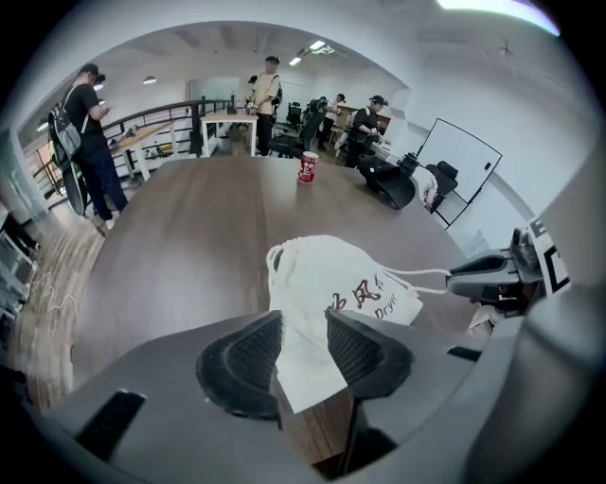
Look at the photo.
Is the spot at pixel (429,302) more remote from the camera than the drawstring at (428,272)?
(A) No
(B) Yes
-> A
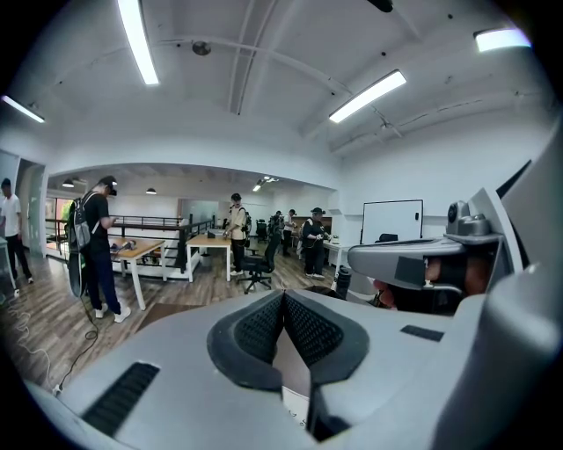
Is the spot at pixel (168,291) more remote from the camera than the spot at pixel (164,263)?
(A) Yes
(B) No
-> B
